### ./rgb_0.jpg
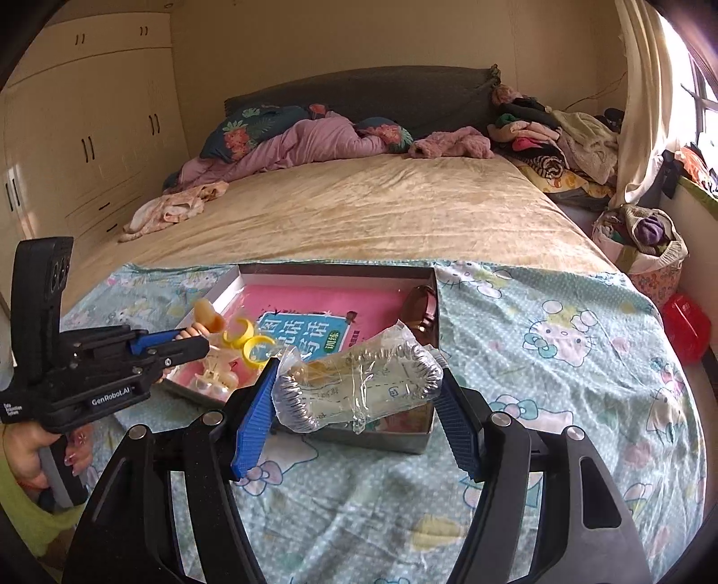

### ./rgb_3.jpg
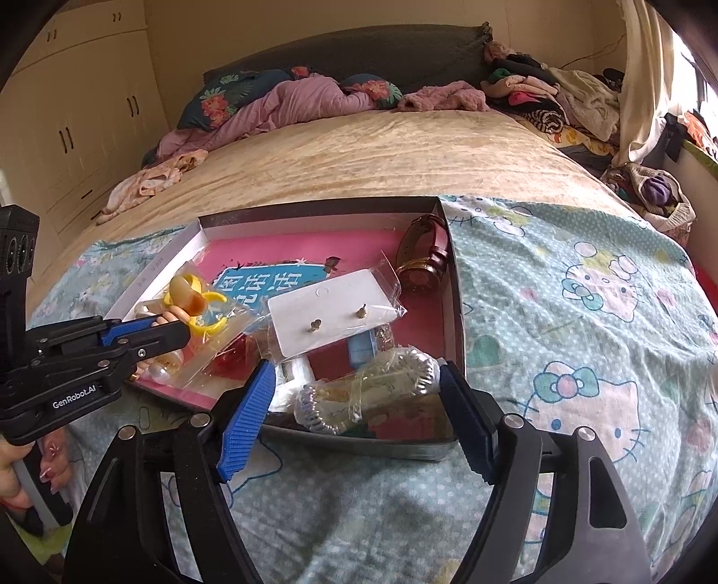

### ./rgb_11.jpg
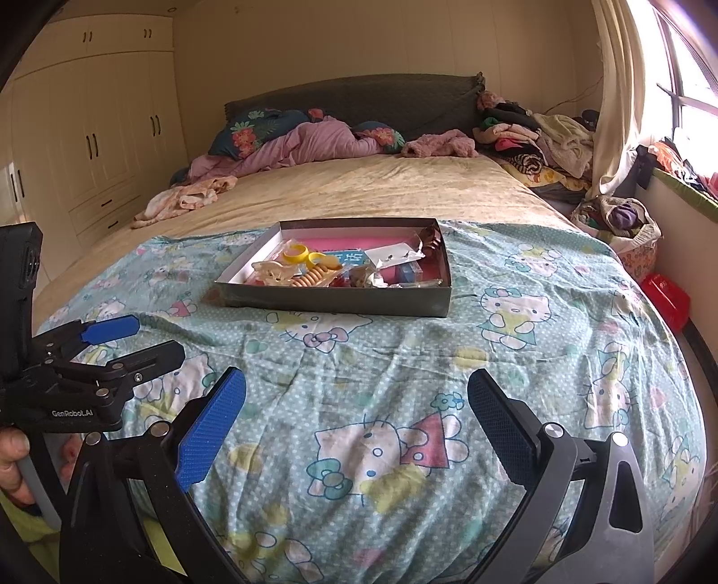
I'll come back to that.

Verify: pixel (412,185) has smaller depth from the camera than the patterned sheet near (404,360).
No

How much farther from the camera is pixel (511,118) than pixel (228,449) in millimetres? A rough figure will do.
1091

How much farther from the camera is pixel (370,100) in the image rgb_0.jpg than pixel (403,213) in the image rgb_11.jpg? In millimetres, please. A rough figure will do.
913

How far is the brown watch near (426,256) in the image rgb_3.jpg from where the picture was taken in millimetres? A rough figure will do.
186

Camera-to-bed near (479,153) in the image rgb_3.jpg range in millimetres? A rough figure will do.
483

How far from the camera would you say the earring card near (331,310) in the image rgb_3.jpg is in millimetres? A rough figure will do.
142

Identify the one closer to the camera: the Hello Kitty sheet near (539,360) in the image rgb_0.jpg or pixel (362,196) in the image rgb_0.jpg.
Hello Kitty sheet near (539,360) in the image rgb_0.jpg

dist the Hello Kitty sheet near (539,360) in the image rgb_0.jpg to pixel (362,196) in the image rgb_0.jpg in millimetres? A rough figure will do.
625

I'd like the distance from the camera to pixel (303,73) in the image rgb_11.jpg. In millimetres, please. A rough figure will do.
1768

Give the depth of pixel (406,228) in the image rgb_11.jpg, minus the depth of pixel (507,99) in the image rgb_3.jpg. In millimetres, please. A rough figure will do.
-546

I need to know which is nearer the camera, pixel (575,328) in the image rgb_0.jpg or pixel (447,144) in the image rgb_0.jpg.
pixel (575,328) in the image rgb_0.jpg

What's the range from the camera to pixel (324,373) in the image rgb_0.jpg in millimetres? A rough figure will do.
103

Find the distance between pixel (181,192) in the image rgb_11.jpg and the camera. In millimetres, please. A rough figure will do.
1005

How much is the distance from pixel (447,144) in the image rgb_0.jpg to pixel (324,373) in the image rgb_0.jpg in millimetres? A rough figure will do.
1410

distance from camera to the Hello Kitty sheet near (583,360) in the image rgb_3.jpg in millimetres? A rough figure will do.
133

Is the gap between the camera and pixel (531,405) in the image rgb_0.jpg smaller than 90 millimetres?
No

